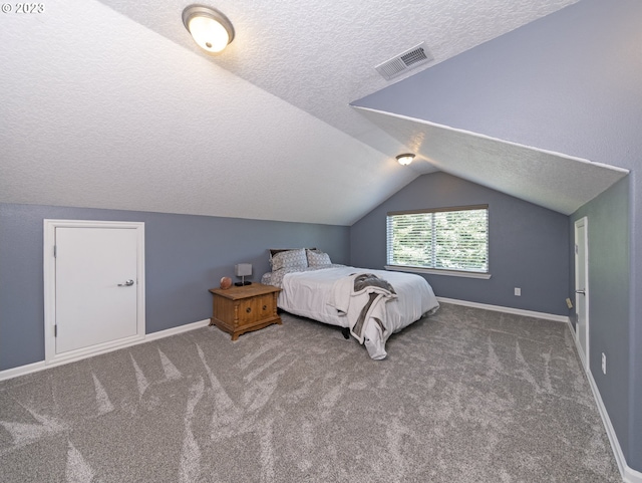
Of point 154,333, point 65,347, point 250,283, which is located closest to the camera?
point 65,347

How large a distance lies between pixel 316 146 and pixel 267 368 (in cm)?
260

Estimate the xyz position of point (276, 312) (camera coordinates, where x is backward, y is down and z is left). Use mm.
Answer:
(-3793, 1076, 674)

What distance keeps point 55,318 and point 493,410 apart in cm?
415

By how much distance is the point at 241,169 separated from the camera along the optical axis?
310cm

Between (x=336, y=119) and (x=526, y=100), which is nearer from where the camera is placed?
(x=526, y=100)

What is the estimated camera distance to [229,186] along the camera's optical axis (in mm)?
3318

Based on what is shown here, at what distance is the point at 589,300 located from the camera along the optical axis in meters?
2.31

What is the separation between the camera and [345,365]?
2580mm

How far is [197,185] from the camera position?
3080mm

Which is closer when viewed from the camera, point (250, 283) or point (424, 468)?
point (424, 468)

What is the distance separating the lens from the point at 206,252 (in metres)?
3.79

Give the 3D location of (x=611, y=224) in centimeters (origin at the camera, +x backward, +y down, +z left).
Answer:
(-171, -12, -198)

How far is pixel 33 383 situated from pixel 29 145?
81.7 inches

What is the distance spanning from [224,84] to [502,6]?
1.91 metres

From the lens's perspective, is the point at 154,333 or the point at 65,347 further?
the point at 154,333

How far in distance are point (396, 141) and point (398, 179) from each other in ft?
5.84

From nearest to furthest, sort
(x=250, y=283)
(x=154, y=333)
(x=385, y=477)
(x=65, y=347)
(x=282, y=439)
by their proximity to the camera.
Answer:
1. (x=385, y=477)
2. (x=282, y=439)
3. (x=65, y=347)
4. (x=154, y=333)
5. (x=250, y=283)

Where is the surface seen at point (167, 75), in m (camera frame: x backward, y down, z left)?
(-1.84, -1.21, 1.13)

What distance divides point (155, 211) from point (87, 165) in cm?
101

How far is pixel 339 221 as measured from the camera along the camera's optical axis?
594 centimetres

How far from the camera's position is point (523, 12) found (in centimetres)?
145

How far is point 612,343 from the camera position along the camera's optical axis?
5.46 ft
